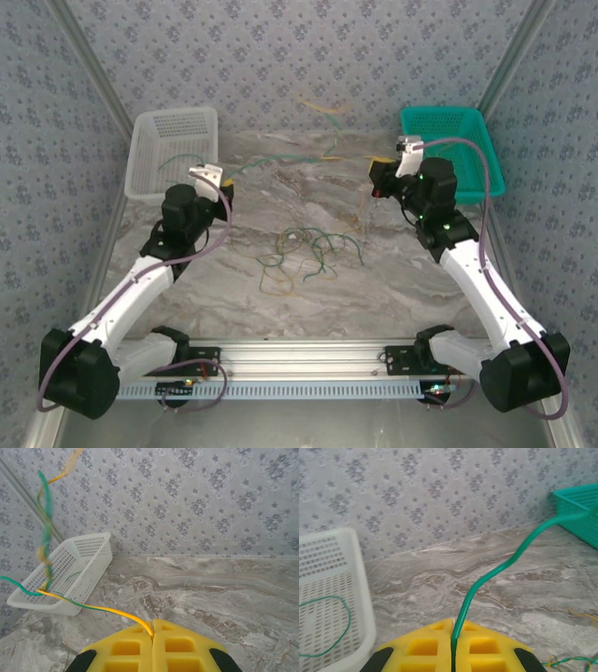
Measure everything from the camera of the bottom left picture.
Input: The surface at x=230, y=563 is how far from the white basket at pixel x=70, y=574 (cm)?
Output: Around 61.9 cm.
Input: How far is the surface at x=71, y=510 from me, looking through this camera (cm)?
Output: Approximately 70.8 cm.
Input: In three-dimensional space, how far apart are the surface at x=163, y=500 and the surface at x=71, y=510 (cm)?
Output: Estimated: 39.0 cm.
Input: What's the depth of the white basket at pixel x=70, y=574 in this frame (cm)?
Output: Depth: 76.7 cm.
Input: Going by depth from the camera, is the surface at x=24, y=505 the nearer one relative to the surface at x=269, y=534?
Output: No.
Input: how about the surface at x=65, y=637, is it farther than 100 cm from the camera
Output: No.
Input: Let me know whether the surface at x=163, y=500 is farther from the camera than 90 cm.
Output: No.
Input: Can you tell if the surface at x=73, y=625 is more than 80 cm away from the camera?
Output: No.
